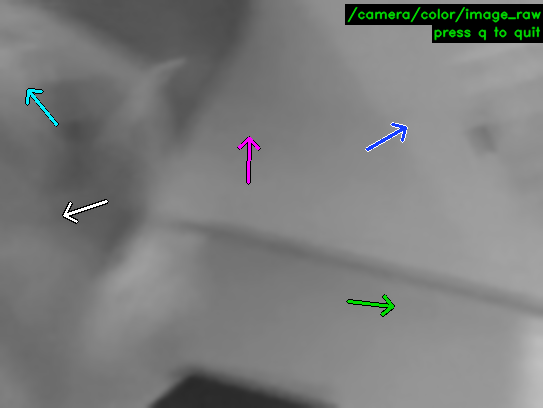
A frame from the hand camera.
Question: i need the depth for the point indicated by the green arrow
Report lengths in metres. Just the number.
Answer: 0.600

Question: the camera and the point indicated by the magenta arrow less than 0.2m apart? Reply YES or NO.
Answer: NO.

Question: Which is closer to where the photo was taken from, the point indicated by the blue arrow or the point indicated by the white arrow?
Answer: point indicated by the white arrow

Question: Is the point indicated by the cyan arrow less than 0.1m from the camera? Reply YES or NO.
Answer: NO.

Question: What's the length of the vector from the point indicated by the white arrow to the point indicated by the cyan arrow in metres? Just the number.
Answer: 0.043

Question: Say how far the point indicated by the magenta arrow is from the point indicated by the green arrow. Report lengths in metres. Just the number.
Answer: 0.215

